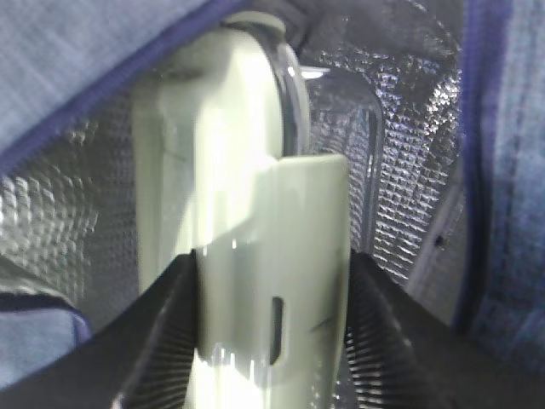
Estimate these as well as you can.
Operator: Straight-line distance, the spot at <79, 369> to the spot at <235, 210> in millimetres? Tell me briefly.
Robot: About 42 millimeters.
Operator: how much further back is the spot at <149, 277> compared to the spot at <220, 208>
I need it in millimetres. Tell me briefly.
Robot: Close to 49 millimeters.
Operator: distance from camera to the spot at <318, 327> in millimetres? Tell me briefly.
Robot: It's about 96 millimeters away.
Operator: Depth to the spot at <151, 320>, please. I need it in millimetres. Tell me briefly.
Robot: Roughly 81 millimeters from the viewpoint.
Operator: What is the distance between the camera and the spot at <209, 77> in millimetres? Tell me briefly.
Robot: Close to 95 millimeters.
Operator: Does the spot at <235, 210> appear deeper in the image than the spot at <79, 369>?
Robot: yes
